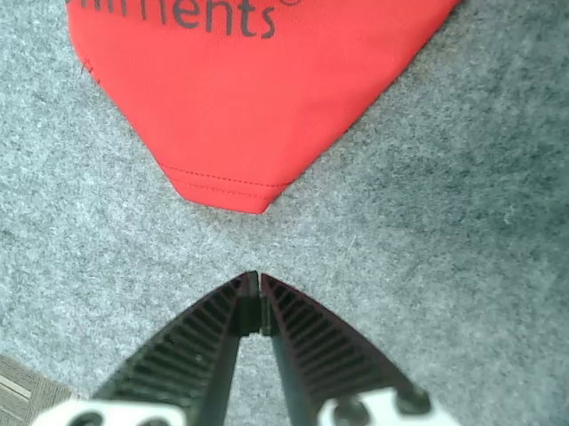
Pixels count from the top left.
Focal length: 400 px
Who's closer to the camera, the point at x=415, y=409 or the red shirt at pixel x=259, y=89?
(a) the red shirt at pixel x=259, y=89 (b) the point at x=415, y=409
b

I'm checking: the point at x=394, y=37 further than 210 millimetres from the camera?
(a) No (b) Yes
a

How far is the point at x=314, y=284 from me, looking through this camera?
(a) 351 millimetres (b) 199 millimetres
b

